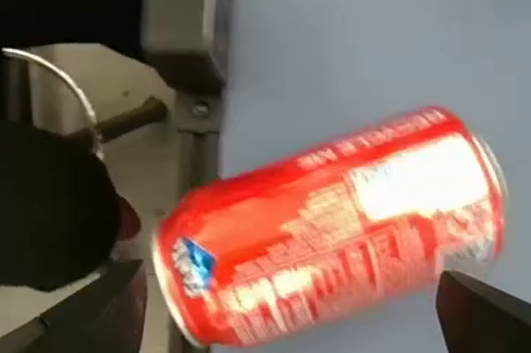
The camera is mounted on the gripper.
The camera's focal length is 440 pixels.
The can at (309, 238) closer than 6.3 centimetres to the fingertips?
yes
